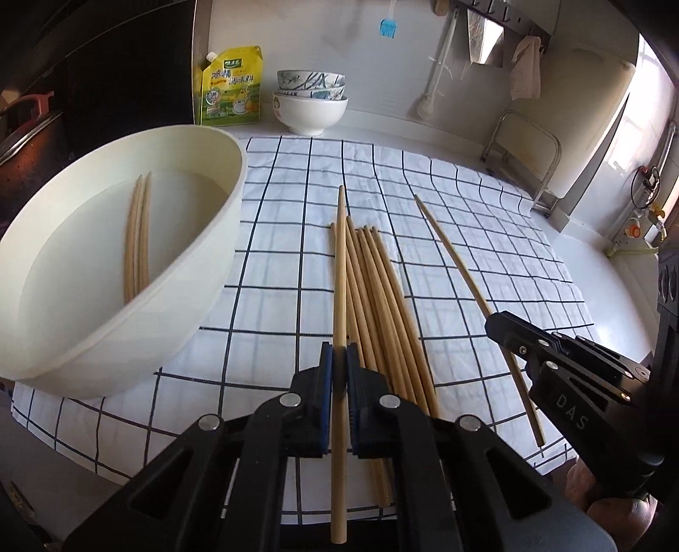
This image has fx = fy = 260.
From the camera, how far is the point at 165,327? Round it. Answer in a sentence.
The camera sees the point at 165,327 at a depth of 11cm.
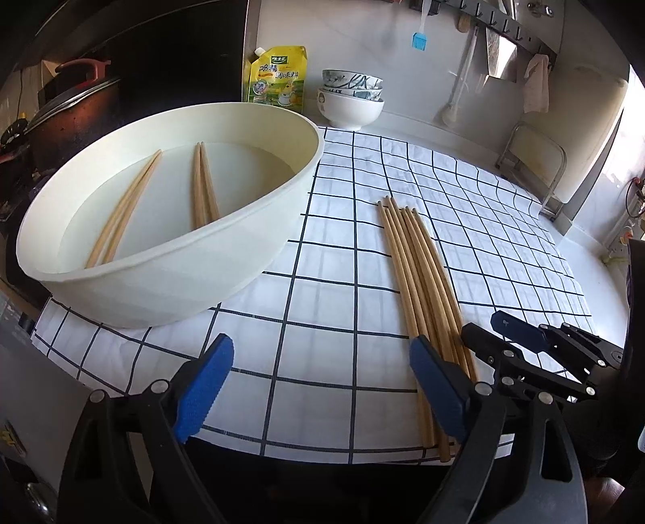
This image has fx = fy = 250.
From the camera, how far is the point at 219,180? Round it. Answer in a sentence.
The camera sees the point at 219,180 at a depth of 22cm.
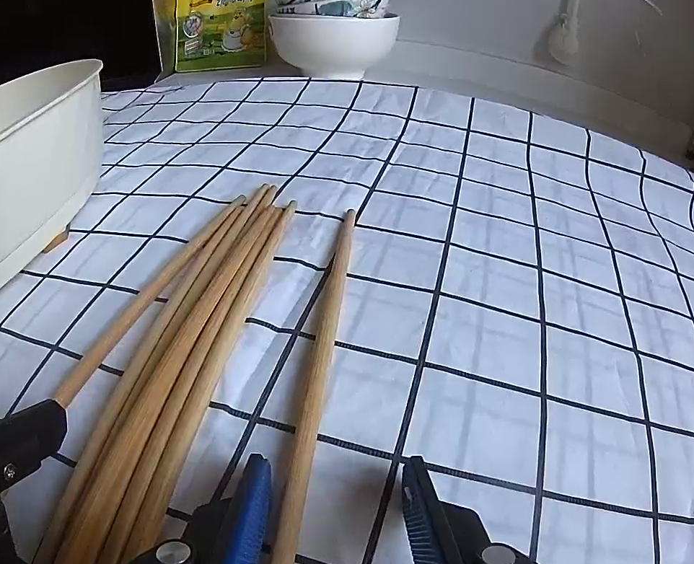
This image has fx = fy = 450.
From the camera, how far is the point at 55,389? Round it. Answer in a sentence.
The camera sees the point at 55,389 at a depth of 14cm.
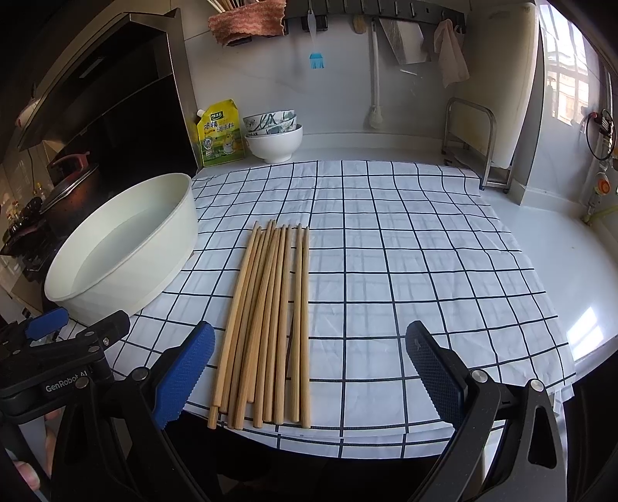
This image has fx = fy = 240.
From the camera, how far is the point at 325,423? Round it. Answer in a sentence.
The camera sees the point at 325,423 at a depth of 14cm.
